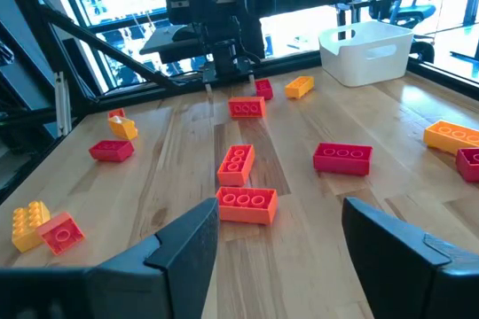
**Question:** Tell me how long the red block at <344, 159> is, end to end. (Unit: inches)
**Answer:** 2.5

